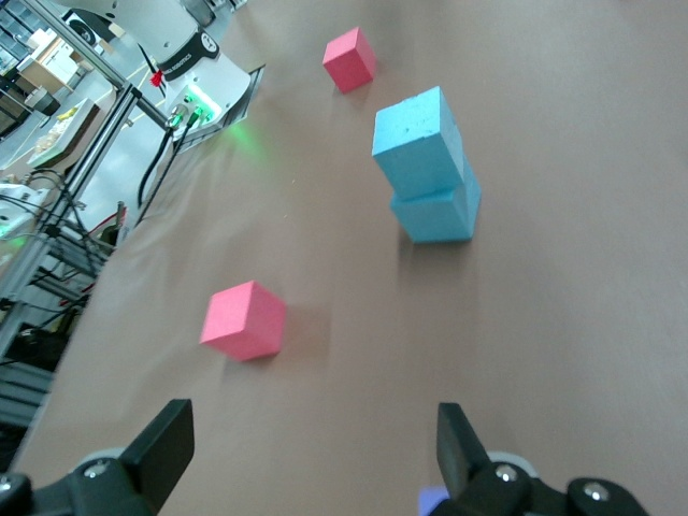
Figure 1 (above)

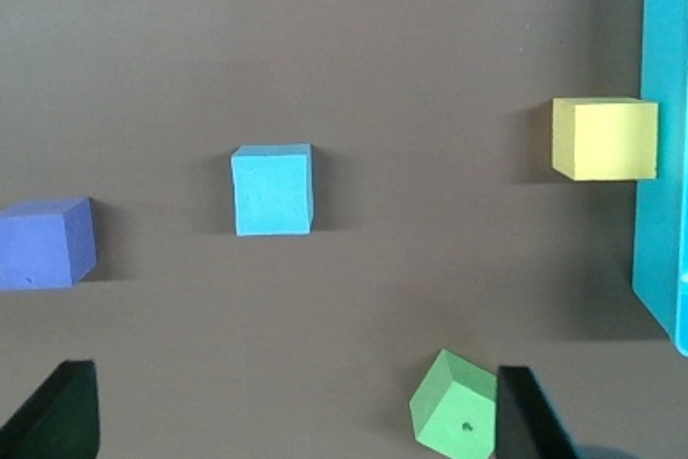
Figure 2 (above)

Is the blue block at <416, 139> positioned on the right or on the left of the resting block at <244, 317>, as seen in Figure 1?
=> right
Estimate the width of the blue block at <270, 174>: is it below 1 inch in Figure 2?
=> no
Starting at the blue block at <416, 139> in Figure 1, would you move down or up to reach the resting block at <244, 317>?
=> down
